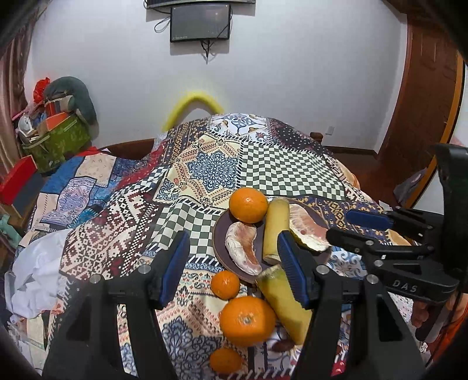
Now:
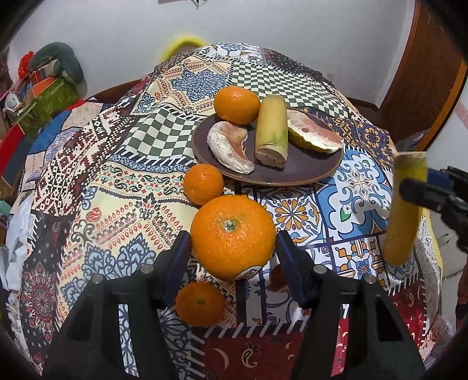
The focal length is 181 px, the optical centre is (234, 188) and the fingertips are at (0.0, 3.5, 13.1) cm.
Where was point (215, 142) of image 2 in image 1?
[233, 250]
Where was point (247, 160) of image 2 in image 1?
[257, 264]
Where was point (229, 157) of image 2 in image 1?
[244, 264]
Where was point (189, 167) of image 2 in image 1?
[213, 266]
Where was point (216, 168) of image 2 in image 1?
[234, 272]
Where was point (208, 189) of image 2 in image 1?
[230, 291]
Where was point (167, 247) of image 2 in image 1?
[201, 326]
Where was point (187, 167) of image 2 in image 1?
[210, 265]
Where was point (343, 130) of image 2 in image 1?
[337, 217]
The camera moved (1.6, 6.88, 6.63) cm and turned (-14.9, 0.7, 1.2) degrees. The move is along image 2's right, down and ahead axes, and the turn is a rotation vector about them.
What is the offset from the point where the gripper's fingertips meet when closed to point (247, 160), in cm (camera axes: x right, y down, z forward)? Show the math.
Same point in image 1: (257, 264)
Lens distortion: too large to triangulate
Depth by eye ≈ 17.9 cm
Right of the camera = (x - centre x) * depth / focal length = (247 - 234) * 17.9 / 181 = 1.3 cm
Down from the camera = (y - centre y) * depth / focal length = (160 - 188) * 17.9 / 181 = -2.8 cm
Offset = (right, down, depth) - fingertips = (1.3, -2.8, 17.9) - (0.0, 3.5, 13.1) = (1.3, -6.3, 4.8) cm
If I closed now, would that point be between the fingertips? no
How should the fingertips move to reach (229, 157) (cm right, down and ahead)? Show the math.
Same point in image 1: (244, 264)
Lens distortion: too large to triangulate
Depth by eye ≈ 17.3 cm
Right of the camera = (x - centre x) * depth / focal length = (229 - 234) * 17.3 / 181 = -0.5 cm
Down from the camera = (y - centre y) * depth / focal length = (157 - 188) * 17.3 / 181 = -3.0 cm
Offset = (right, down, depth) - fingertips = (-0.5, -3.0, 17.3) - (0.0, 3.5, 13.1) = (-0.5, -6.5, 4.2) cm
If I closed now, would that point be between the fingertips? no
